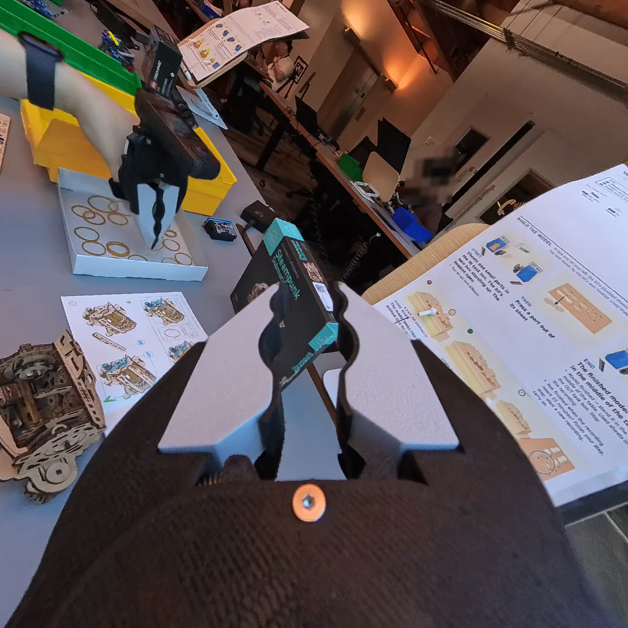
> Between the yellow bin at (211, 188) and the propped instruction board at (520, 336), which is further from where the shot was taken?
The yellow bin is deeper.
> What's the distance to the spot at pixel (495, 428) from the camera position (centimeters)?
I'd estimate 6.7 cm.
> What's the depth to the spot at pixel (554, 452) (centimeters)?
It's 29.8 cm away.
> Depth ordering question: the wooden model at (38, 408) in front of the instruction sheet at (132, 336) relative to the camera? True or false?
True.
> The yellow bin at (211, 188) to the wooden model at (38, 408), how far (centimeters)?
Looks like 46.6 cm.
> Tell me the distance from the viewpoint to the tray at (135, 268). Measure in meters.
The camera is 0.384 m from the tray at (135, 268).
